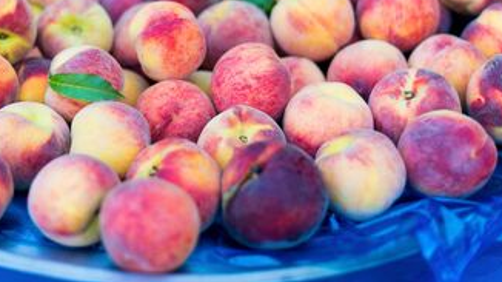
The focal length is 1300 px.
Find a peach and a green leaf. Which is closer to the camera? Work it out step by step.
Peach: pixel (271, 196), depth ≈ 79.3 cm
Green leaf: pixel (83, 87), depth ≈ 91.4 cm
Compare the depths: 79.3 < 91.4
Answer: peach
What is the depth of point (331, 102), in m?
0.901
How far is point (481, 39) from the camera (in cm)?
100.2
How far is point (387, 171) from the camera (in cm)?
84.1
